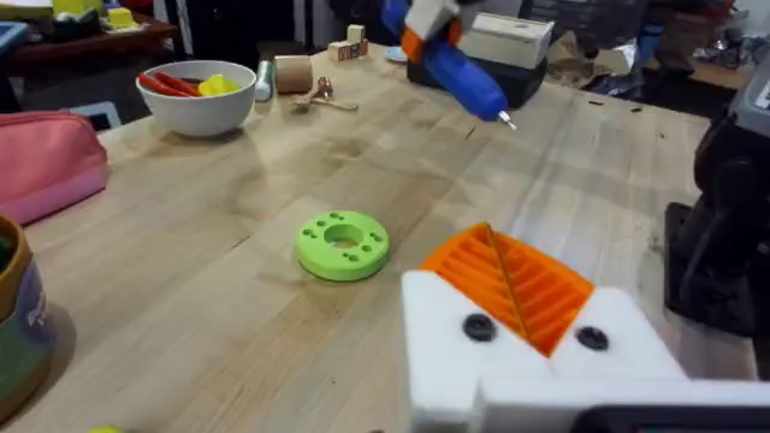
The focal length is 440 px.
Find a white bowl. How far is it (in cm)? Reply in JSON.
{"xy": [205, 116], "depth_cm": 55.9}
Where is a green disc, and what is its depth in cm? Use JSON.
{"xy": [343, 244], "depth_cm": 43.7}
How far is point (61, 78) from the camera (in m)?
2.978
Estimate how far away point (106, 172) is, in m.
0.520
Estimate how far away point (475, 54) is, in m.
0.805
